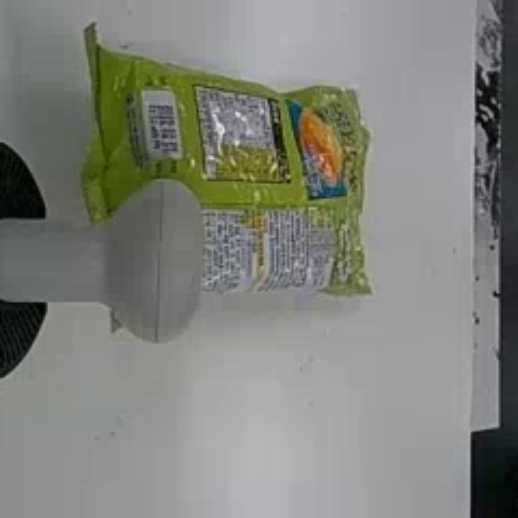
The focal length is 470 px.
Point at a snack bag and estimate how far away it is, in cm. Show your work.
Pixel: (264, 147)
Endpoints: (223, 292), (230, 79)
Span in pixels = √((230 − 223)² + (292 − 79)²) = 213 px
True span ≈ 13.2 cm
Distance = focal length × true span ÷ span in pixels = 470 × 13.2 ÷ 213 = 29.1 cm
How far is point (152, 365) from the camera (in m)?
0.313
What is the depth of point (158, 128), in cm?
25.8
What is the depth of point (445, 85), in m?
0.473
